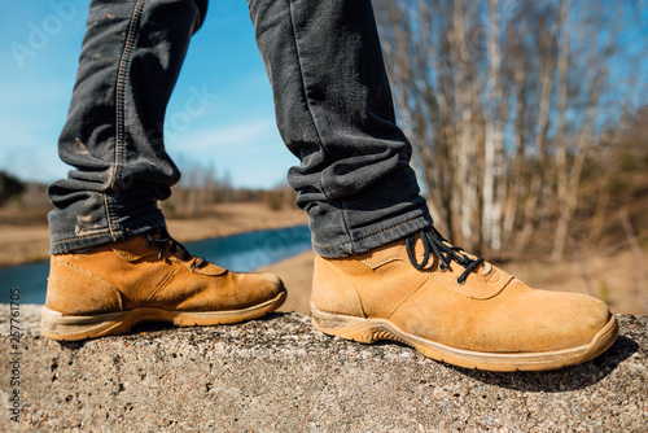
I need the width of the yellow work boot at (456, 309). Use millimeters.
107 mm
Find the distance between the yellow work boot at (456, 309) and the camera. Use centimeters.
41.7 cm
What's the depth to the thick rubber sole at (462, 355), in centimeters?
40.6 cm
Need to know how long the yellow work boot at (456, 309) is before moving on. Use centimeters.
30.2 cm
